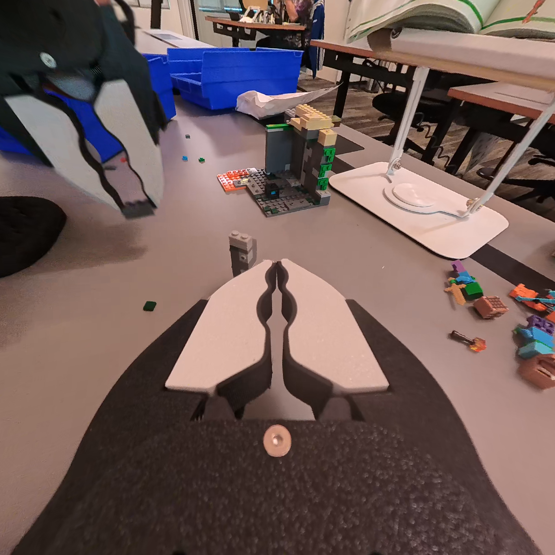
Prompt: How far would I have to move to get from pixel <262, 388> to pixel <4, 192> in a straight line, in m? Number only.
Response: 0.451

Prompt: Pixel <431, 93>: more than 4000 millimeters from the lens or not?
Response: No.

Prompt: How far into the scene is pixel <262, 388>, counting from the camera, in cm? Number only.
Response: 7.6

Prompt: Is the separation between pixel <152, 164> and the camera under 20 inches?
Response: Yes.

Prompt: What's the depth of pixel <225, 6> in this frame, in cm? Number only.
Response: 498.5

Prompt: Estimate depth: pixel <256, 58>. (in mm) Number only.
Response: 543

